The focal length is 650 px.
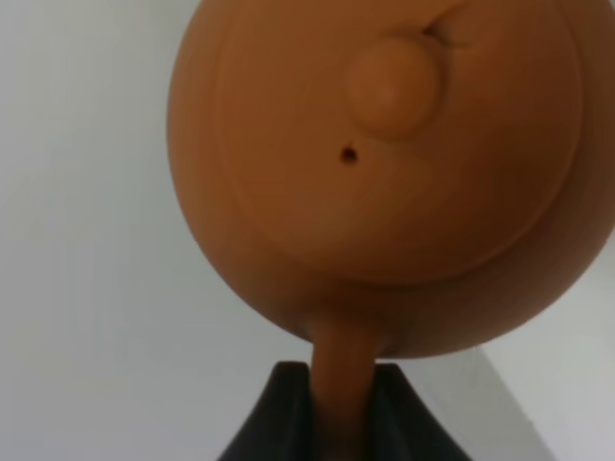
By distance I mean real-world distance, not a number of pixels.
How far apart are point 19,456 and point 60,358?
54mm

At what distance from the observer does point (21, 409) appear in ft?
1.071

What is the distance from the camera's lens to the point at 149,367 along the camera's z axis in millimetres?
331

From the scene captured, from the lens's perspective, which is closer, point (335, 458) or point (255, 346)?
point (335, 458)

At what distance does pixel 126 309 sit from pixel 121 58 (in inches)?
4.88

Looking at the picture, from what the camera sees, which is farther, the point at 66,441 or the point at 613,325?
the point at 66,441

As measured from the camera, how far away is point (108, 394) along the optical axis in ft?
1.087

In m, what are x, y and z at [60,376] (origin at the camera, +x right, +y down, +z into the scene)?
(-0.121, 0.071, 0.327)

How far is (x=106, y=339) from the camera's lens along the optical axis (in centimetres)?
32.7

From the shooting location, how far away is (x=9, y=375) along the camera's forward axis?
32.3 centimetres

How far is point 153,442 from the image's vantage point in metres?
0.336

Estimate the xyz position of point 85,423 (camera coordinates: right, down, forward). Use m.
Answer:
(-0.110, 0.096, 0.333)

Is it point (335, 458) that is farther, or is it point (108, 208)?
point (108, 208)

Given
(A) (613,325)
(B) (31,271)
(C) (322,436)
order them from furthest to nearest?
1. (B) (31,271)
2. (A) (613,325)
3. (C) (322,436)

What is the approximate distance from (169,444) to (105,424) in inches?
1.32

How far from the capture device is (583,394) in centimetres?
25.5

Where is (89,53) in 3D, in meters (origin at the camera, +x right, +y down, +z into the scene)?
(-0.106, -0.087, 0.324)

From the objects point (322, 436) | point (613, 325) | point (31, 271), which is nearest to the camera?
point (322, 436)

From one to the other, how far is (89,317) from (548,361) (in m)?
0.212

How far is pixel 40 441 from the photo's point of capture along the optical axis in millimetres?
331

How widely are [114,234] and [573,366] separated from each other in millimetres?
215

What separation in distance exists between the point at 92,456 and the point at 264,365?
0.320 feet

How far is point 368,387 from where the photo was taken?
9.8 centimetres
